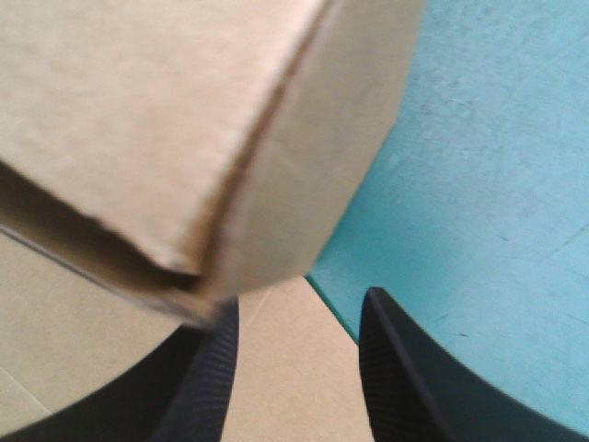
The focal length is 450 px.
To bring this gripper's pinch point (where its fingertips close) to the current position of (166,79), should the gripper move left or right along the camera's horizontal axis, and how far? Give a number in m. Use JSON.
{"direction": "left", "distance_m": 0.021}

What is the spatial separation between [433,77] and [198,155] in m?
0.205

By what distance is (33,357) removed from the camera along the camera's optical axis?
29.9 centimetres

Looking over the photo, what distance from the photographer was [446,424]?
0.209 feet

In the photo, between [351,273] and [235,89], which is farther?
[351,273]

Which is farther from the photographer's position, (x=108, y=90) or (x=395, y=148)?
(x=395, y=148)

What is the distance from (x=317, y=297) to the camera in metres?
0.260

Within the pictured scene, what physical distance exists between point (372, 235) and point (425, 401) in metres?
0.184

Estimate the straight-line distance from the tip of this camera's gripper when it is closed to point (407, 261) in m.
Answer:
0.141

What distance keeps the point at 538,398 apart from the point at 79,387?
26.9cm

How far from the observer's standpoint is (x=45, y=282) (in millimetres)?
296

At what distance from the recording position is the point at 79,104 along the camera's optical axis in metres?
0.074

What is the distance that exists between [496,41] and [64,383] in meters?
0.327

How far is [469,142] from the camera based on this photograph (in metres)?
0.242

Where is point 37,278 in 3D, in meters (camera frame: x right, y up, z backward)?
(-0.166, -0.051, -0.297)

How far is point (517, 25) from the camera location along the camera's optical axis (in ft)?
0.776

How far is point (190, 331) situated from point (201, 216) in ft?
0.111

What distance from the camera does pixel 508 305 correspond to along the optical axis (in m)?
0.239

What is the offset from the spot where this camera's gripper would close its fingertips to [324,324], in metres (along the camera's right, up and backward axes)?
(0.016, -0.039, -0.137)

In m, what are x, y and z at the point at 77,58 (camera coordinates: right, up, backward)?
(-0.035, 0.023, -0.074)

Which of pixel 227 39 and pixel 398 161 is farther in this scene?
pixel 398 161

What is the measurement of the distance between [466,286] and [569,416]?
81 millimetres

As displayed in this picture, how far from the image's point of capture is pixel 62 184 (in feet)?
0.245

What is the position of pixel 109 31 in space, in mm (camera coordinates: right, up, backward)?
(-29, 27, -74)

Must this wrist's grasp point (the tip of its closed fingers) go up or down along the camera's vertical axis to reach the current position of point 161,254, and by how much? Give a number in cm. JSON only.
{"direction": "up", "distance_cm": 2.4}
